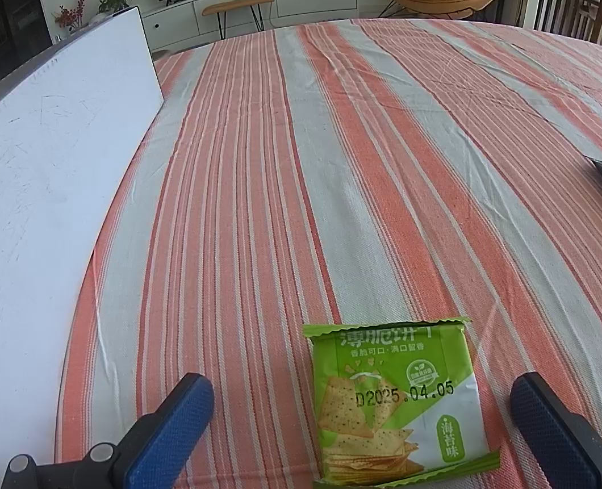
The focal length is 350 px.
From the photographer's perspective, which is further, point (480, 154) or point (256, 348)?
point (480, 154)

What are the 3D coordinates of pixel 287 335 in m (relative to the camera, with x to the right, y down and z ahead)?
(-0.006, 0.034, 0.127)

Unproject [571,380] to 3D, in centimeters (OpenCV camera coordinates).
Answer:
(9.9, 5.0, 9.4)

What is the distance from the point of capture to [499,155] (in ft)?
0.606

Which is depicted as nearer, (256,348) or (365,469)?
(365,469)

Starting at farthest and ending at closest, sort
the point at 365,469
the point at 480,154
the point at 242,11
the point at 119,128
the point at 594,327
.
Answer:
the point at 242,11 → the point at 119,128 → the point at 480,154 → the point at 594,327 → the point at 365,469

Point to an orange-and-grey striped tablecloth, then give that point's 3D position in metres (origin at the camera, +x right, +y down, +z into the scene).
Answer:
[412, 159], at (0.062, -0.049, 0.187)

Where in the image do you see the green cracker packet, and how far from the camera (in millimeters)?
[395,403], 94 millimeters

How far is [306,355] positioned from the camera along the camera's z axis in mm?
120

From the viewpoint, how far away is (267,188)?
0.606ft

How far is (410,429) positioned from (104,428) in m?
0.116

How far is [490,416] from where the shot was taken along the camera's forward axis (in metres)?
0.094

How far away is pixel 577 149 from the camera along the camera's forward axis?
0.607 feet

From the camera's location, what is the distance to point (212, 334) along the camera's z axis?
13.2 cm

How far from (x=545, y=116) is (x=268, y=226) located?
233mm

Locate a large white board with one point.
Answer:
(3, 204)

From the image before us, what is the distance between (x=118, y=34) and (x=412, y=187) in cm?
22.6

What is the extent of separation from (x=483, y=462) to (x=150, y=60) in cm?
32.5

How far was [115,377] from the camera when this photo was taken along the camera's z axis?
0.407 ft

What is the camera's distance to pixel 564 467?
0.175 ft
